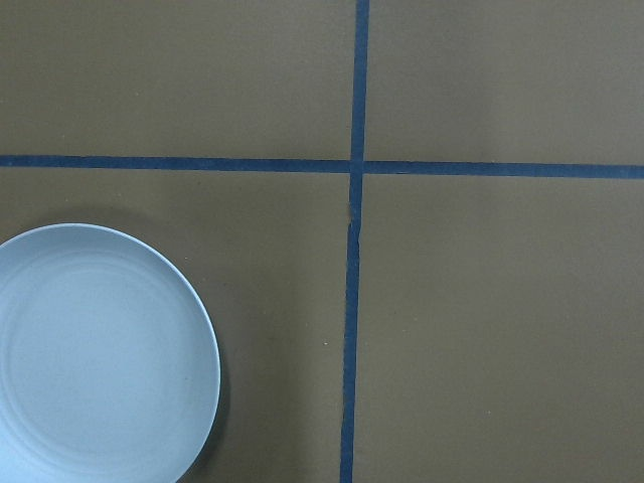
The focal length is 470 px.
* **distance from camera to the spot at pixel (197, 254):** 38.1 cm.
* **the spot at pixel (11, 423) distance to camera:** 38.5 cm.
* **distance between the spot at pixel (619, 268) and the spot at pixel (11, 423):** 50.5 cm.
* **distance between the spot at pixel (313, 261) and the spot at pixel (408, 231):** 7.9 cm.
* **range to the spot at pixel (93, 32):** 38.4 cm.
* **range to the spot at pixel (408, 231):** 36.8 cm.
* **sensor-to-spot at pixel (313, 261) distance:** 37.3 cm.
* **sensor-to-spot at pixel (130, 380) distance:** 38.1 cm.
